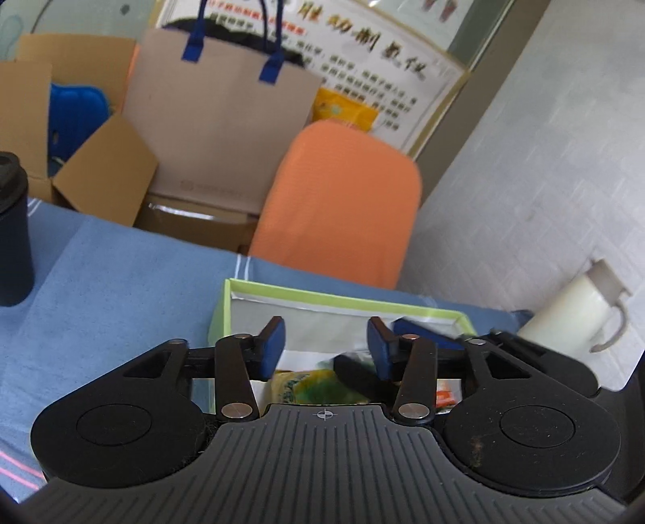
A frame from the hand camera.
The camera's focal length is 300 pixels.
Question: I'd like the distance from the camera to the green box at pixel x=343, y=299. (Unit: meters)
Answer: I'd say 0.265 m.

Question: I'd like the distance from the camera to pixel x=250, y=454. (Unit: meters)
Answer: I'd say 0.048 m.

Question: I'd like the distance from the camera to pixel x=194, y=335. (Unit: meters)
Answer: I'd say 0.259 m.

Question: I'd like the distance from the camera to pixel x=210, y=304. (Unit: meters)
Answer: I'd say 0.295 m.

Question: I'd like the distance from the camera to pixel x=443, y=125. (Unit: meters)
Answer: I'd say 0.927 m.

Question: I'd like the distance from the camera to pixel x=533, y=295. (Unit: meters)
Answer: I'd say 0.633 m.

